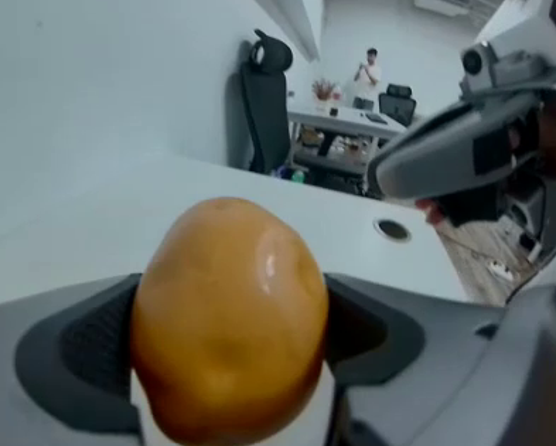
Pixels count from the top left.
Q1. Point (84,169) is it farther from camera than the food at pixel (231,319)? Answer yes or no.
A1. yes

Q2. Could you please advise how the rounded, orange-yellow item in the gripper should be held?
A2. Gently but securely, without squeezing hard.

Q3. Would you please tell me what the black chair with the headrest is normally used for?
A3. Sitting, usually at a desk.

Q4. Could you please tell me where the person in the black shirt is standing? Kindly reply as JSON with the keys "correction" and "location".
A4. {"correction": "The person's shirt is white, not black.", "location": "in the background, behind a desk"}

